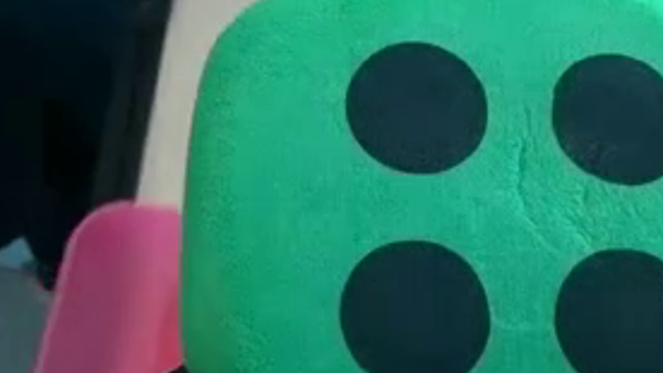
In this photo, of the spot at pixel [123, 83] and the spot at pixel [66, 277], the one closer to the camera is the spot at pixel [66, 277].
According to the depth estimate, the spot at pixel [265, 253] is 9.0 centimetres from the camera.
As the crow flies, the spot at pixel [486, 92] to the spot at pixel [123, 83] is 30.8 centimetres.
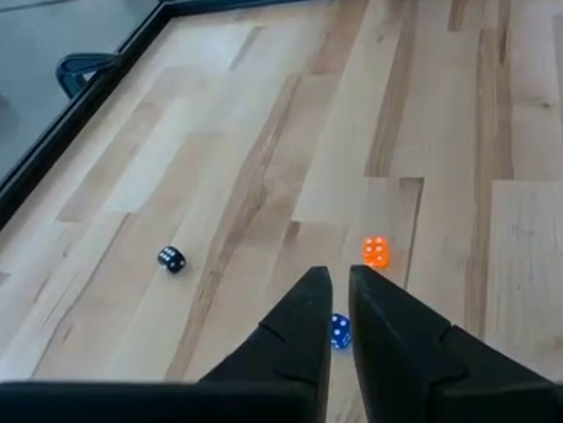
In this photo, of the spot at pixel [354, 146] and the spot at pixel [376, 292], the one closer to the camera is the spot at pixel [376, 292].
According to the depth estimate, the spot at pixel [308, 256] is 30.8 centimetres from the camera.
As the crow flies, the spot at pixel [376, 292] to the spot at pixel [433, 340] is 2.1 centimetres.
